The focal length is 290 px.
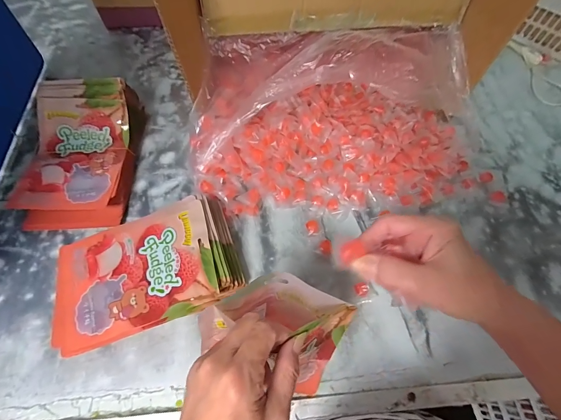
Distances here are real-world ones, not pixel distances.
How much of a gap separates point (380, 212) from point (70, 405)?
1.750 ft

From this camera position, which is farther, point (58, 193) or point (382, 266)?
point (58, 193)

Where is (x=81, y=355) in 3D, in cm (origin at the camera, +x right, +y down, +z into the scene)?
(-27.5, 20.2, 40.8)

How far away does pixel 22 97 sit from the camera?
2.037 ft

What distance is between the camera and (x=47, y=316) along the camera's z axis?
434 millimetres

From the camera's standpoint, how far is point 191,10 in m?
0.459

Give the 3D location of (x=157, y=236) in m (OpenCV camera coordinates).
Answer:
(-0.186, 0.041, 0.444)

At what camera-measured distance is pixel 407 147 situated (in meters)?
0.521

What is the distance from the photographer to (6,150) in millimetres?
558

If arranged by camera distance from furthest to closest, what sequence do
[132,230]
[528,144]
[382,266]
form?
[528,144] > [132,230] > [382,266]

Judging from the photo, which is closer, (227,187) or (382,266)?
(382,266)

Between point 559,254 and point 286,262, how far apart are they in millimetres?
459

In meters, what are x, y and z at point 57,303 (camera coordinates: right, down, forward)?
(-0.327, 0.137, 0.432)

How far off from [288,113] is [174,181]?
0.256 meters

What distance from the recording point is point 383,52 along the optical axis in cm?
44.2

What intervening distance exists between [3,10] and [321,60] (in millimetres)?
636

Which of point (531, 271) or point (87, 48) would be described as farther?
point (87, 48)

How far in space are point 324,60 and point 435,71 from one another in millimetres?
207

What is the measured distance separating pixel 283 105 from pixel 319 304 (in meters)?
0.414

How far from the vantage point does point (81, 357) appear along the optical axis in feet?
1.335

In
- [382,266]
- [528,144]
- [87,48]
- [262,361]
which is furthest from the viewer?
[87,48]

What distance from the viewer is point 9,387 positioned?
393mm

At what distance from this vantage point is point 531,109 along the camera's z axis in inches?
24.63
